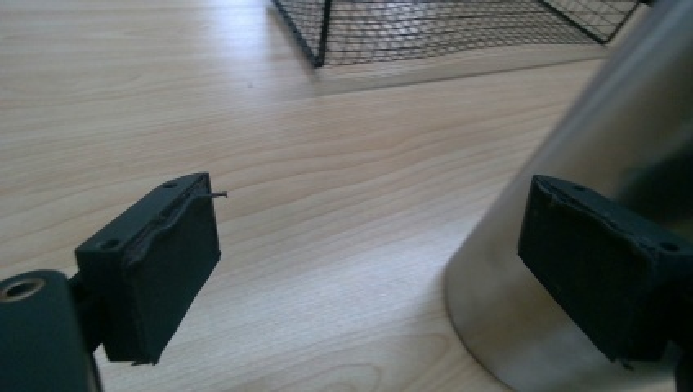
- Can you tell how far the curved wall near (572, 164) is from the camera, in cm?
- Roughly 10.0 cm from the viewpoint.
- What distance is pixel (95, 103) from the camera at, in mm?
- The depth is 230 mm.
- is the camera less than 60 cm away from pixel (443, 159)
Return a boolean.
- true
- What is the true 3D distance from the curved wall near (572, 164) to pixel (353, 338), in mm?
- They're about 113 mm apart.
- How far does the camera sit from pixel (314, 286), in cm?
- Around 17.3 cm.
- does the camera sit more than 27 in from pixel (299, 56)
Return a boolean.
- false
